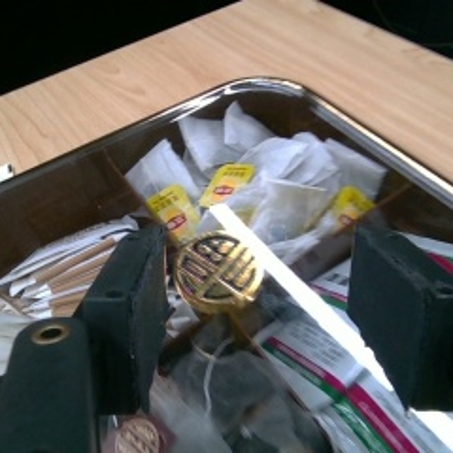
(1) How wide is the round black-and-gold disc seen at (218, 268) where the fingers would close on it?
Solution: 0.030m
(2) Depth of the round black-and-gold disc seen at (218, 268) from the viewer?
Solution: 0.151m
